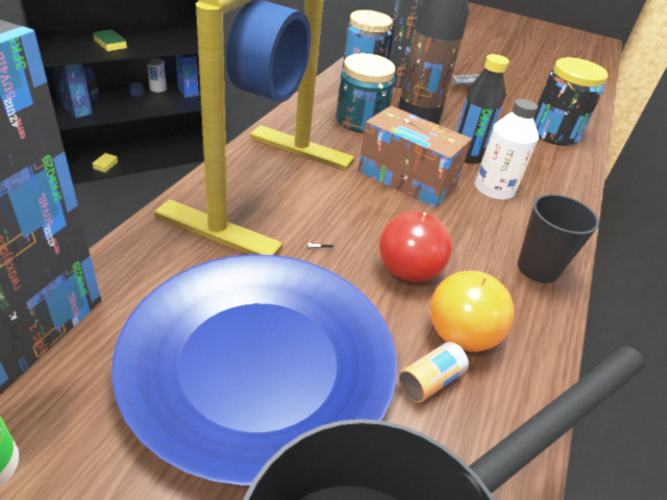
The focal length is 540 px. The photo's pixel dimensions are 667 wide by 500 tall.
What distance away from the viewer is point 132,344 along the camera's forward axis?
491mm

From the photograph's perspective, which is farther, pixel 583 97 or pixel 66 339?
pixel 583 97

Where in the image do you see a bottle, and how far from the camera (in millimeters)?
(483, 107), 779 millimeters

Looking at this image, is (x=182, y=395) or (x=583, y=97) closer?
(x=182, y=395)

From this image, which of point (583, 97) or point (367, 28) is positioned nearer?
point (583, 97)

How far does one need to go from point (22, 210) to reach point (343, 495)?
33.5 cm

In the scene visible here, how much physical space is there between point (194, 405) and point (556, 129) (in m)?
0.738

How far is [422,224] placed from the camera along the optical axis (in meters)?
0.585

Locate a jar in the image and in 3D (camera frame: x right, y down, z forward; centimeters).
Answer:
(364, 90), at (4.7, -24.4, 82.0)

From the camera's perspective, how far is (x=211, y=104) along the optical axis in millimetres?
526

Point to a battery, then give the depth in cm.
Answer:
(434, 371), 49.2 cm

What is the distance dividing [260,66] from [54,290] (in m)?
0.281

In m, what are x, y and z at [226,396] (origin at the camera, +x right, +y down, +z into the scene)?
(-0.095, 0.131, 0.480)

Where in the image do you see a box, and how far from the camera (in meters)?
(413, 155), 0.718 meters

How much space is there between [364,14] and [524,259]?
1.888ft

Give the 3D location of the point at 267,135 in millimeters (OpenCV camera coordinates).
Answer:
(-100, -172, 810)

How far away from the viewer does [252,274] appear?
22.92 inches

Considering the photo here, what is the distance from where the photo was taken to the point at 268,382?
0.496 metres

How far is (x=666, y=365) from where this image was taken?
174.6 cm

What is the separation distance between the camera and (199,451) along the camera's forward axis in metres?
0.427

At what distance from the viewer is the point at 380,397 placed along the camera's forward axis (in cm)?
47.7
